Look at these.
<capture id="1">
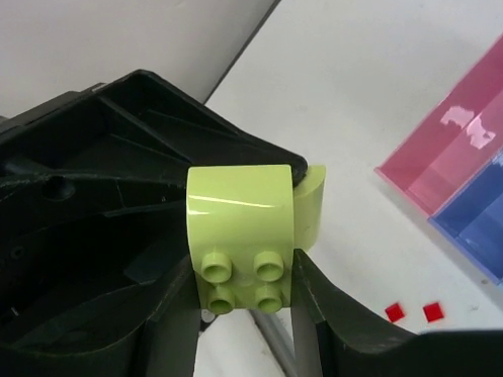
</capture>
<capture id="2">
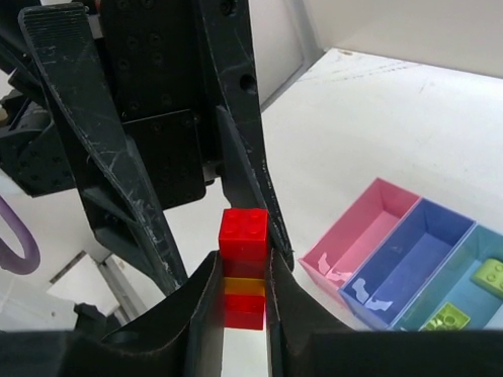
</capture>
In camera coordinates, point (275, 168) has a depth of 77.6 cm.
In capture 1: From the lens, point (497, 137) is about 38.7 cm away.
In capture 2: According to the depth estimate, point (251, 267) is 13.8 cm from the camera.
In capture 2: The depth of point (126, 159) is 15.2 cm.
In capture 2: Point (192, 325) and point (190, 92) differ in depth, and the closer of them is point (192, 325).
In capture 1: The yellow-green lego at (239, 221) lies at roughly 11.9 cm from the camera.
